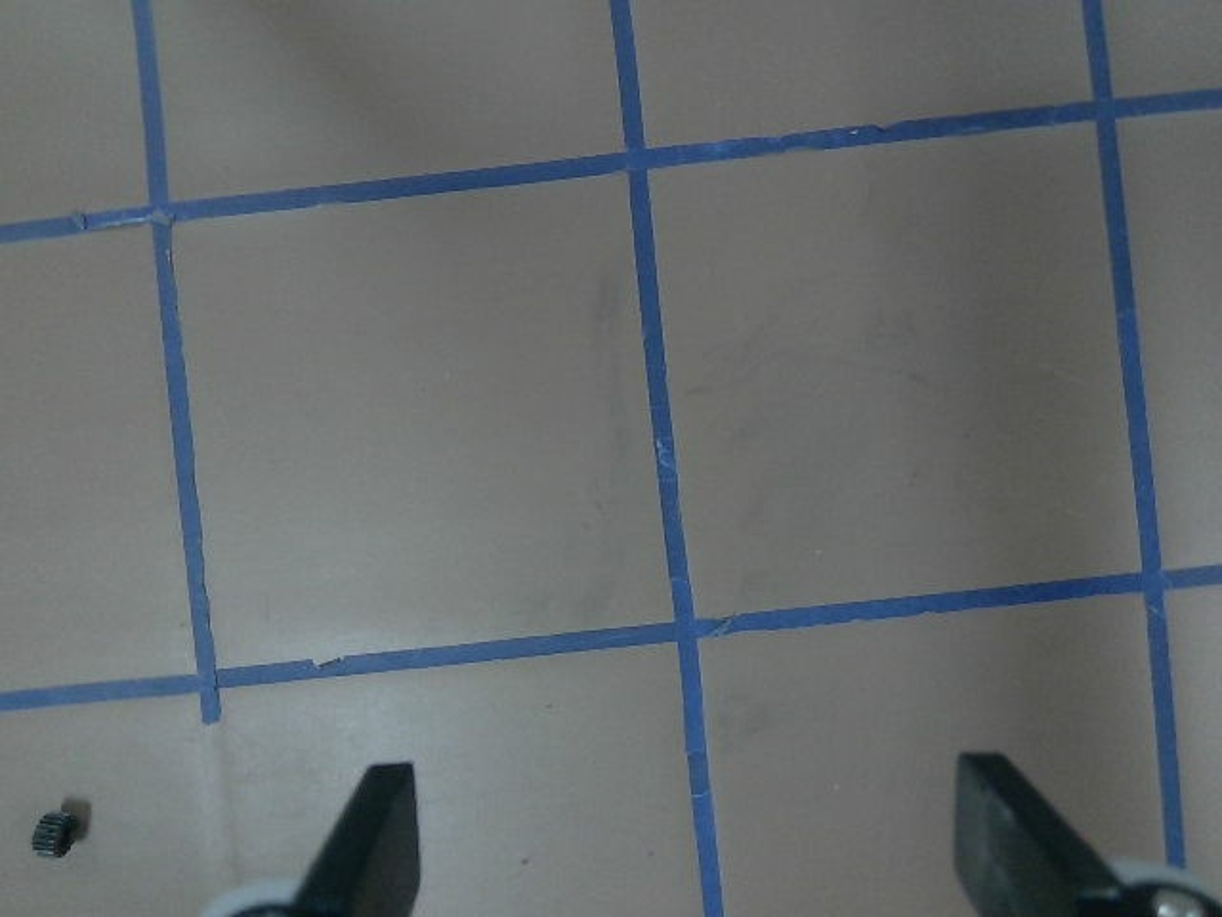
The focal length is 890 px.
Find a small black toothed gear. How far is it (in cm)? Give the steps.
Position in the image: (58, 826)
Edge pixels: (46, 857), (61, 812)
Size in the image = √((61 - 46)² + (857 - 812)²) = 47 px
True size ≈ 2.3 cm
Distance = focal length × true size / size in the image = 890 × 2.3 / 47 = 43.6 cm
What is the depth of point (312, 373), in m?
0.451
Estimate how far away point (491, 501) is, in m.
0.452
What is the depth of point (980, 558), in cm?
45.0
